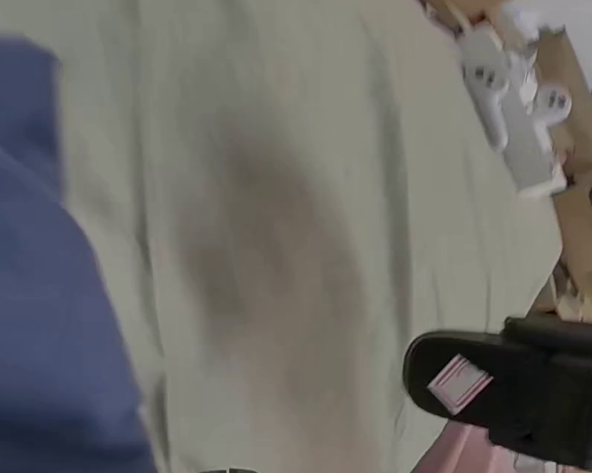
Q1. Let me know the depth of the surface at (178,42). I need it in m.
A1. 0.175 m

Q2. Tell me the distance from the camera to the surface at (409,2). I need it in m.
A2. 0.506 m

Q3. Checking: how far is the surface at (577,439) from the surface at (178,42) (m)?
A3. 0.224 m

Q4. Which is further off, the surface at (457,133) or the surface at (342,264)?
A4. the surface at (457,133)

